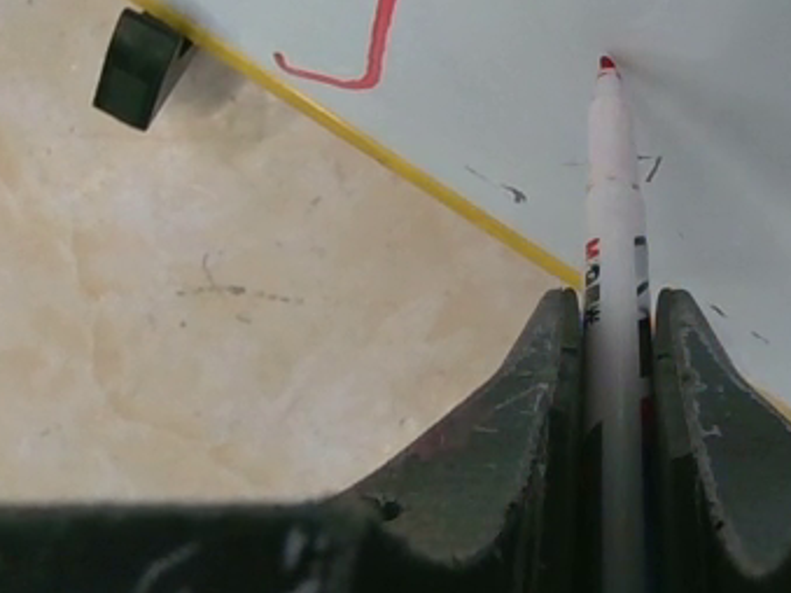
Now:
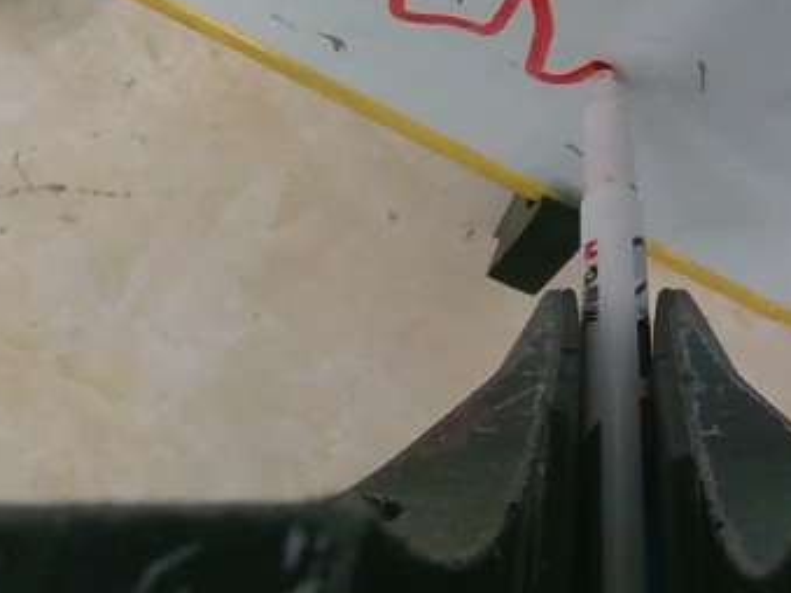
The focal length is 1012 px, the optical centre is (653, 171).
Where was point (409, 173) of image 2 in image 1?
hidden
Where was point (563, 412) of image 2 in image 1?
on the gripper
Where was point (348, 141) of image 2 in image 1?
[502, 266]
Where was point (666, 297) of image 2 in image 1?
on the gripper
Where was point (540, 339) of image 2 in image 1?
on the gripper
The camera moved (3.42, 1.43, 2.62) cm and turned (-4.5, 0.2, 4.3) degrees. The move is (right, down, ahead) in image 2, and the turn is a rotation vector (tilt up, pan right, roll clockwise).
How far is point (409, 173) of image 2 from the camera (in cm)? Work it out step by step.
Same point in image 1: hidden, so can't triangulate
Estimated depth: about 24.9 cm
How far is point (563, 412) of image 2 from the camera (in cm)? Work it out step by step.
Same point in image 1: it moves with the camera, so can't triangulate
Estimated depth: about 9.4 cm
